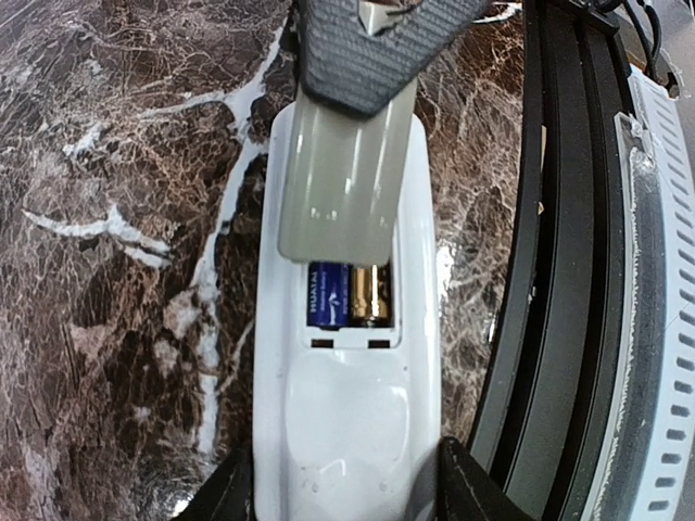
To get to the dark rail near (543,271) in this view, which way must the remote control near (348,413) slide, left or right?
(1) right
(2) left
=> (1) right
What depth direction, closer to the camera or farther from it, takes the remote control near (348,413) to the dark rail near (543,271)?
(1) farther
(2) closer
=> (1) farther
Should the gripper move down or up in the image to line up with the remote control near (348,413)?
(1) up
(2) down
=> (1) up
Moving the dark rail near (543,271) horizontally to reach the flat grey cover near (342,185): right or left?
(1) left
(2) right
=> (1) left
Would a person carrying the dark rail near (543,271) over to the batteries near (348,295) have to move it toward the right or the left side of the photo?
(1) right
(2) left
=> (2) left
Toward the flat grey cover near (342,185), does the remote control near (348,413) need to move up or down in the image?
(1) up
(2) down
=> (1) up
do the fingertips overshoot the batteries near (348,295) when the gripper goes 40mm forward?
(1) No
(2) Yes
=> (2) Yes
